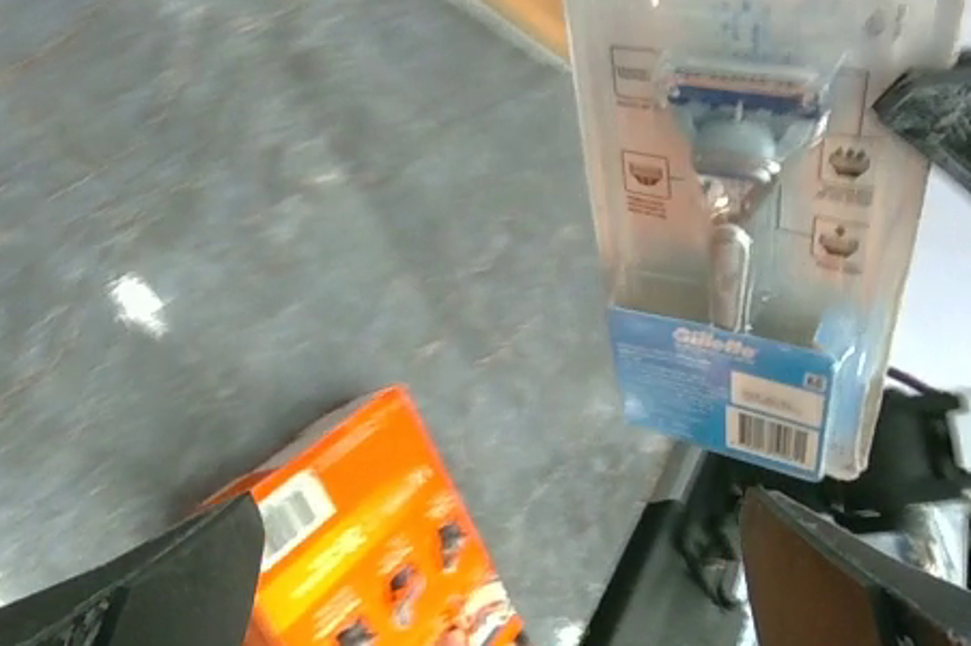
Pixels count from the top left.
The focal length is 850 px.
direction to move the box at pixel (388, 642) to reach the Gillette blister pack at pixel (756, 201), left or right: right
Along the image's vertical axis, the box at pixel (388, 642) is displaced from the Gillette blister pack at pixel (756, 201) in this direction: down.
